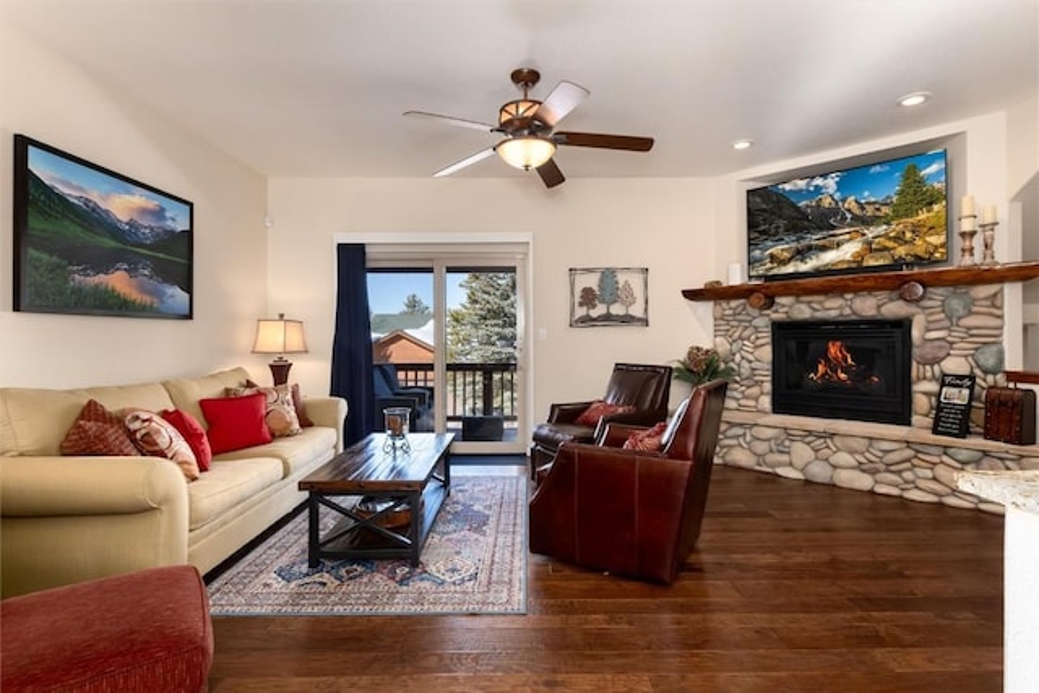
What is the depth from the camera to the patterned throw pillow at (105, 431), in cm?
229.3
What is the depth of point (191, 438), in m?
2.746
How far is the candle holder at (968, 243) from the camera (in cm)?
347.1
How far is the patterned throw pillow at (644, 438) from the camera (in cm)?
254.5
